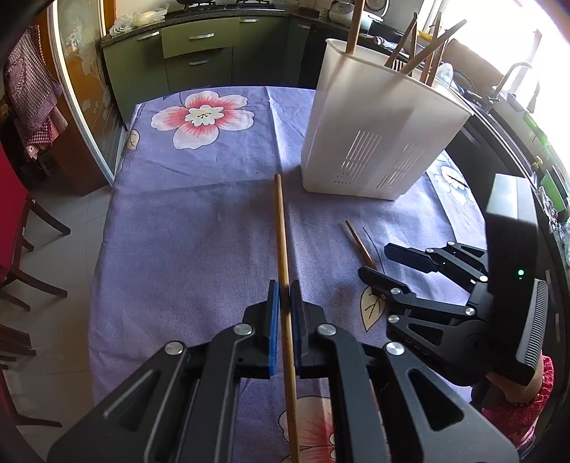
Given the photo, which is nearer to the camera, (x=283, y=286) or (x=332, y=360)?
(x=332, y=360)

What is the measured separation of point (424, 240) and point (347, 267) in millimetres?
123

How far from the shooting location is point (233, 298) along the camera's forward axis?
17.8cm

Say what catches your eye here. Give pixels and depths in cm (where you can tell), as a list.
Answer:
- white slotted utensil holder (374,142): 17.0 cm
- pale wooden chopstick (282,235)
- sink counter (513,118)
- table (178,232): 19.8 cm

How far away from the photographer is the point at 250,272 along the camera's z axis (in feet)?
0.628

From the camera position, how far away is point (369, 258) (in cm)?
21.0

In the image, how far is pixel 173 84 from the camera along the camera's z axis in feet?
3.686

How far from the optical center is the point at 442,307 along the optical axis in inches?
4.59

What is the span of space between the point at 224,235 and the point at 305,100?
0.295 m

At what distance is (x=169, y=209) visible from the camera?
0.208m

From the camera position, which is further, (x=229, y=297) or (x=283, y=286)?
(x=229, y=297)

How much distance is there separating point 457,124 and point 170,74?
1608 millimetres

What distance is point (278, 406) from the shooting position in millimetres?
139

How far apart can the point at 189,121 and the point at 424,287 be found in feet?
1.274

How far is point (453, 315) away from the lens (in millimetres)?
108

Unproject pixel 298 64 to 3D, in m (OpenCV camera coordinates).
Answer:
(0.102, -1.151, 1.167)

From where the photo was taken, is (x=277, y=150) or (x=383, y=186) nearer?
(x=383, y=186)

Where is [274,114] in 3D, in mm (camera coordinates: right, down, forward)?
(-13, -187, 307)
